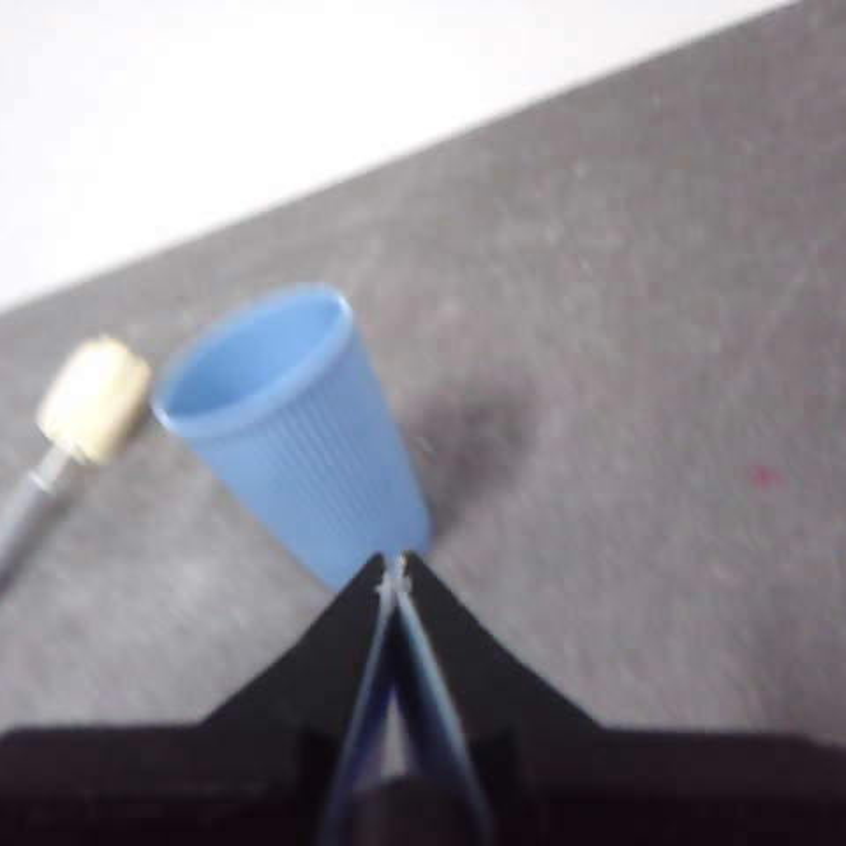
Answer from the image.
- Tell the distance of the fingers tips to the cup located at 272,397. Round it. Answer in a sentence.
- Measured at the fingertips, my distance to the cup located at 272,397 is 15 cm.
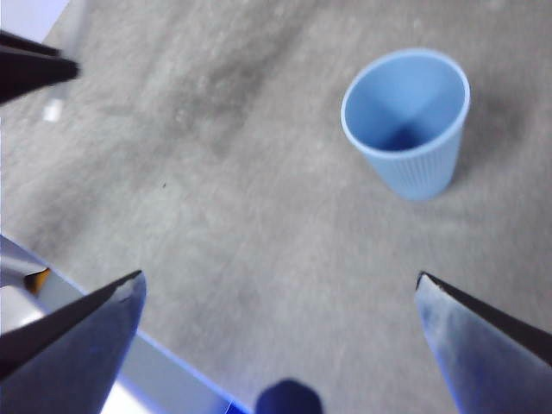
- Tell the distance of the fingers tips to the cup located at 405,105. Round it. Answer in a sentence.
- Measured at the fingertips, my distance to the cup located at 405,105 is 23 cm.
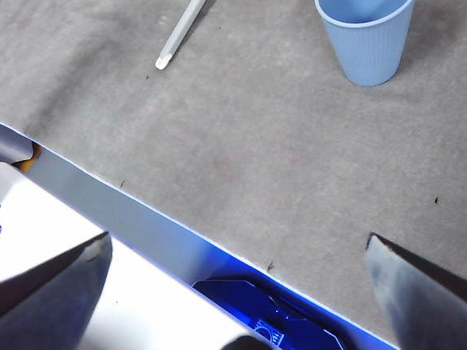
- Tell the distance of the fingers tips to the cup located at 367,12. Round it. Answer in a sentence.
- Measured at the fingertips, my distance to the cup located at 367,12 is 32 cm.
